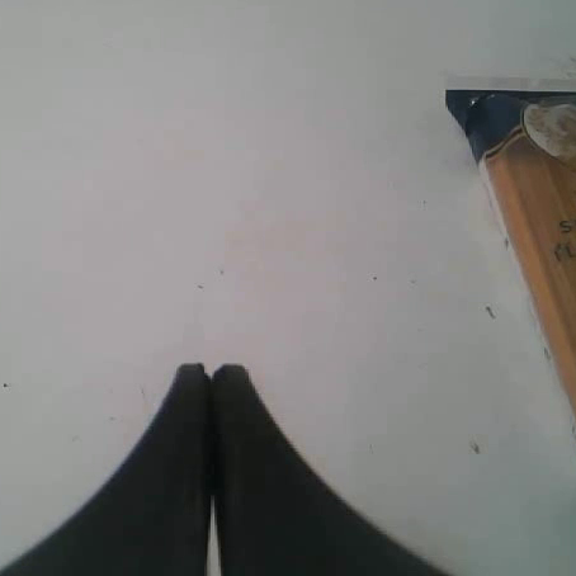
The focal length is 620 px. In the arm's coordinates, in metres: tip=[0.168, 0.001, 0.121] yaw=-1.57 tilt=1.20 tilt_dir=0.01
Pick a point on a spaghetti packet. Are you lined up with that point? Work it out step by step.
Spaghetti packet: pixel (552, 221)
Spot straight below the gripper: below the image
Error right in the image ~ 0.168 m
Error up in the image ~ 0.170 m
Image right, in the arm's axes = (cos(yaw), sin(yaw)) = (cos(-1.57), sin(-1.57)) = (0.001, -1.000)
Image up, in the arm's axes = (-sin(yaw), cos(yaw)) = (1.000, 0.001)
Move = error right * image right + error up * image up = 0.168 * (0.001, -1.000) + 0.170 * (1.000, 0.001) = (0.170, -0.168) m
Target = tip + move = (0.168, 0.001) + (0.170, -0.168) = (0.338, -0.167) m
Distance to move = sqrt(0.170**2 + (-0.168)**2) = 0.239 m
Lined up (within 0.02 m)? 0.239 >= 0.02, so no
